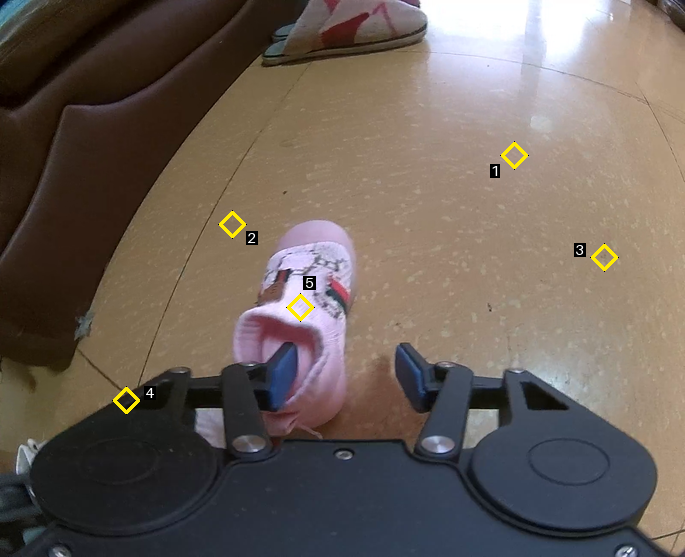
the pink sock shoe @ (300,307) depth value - 12.9 centimetres
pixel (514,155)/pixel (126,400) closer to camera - pixel (126,400)
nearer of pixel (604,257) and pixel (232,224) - pixel (604,257)
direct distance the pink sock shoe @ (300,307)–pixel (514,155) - 22.5 centimetres
